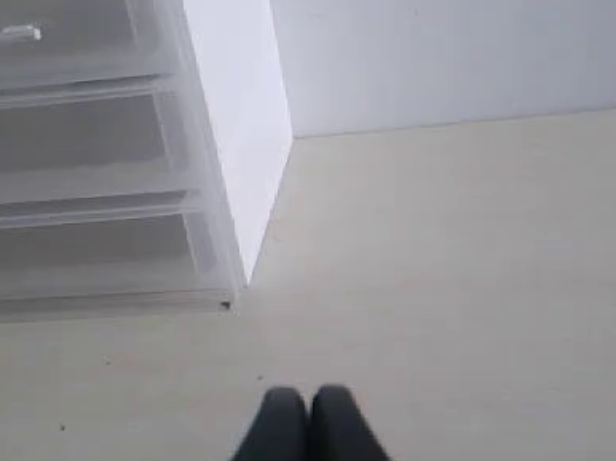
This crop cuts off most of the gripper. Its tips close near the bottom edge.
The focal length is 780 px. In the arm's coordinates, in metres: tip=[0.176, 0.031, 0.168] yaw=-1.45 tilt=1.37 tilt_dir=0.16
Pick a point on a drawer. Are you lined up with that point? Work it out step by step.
Drawer: at (50, 24)
Where the gripper would land if lowered straight down: below the picture
Gap right in the picture ~ -0.144 m
Gap up in the picture ~ 0.331 m
Picture right, in the arm's axes = (cos(yaw), sin(yaw)) = (cos(-1.45), sin(-1.45)) = (0.121, -0.993)
Picture up, in the arm's axes = (-sin(yaw), cos(yaw)) = (0.993, 0.121)
Move = gap right * picture right + gap up * picture up = -0.144 * (0.121, -0.993) + 0.331 * (0.993, 0.121) = (0.311, 0.183) m
Goal = tip + move = (0.176, 0.031) + (0.311, 0.183) = (0.487, 0.214) m
Distance to move = sqrt(0.311**2 + 0.183**2) = 0.361 m
Lined up (within 0.02 m)? 0.361 >= 0.02, so no
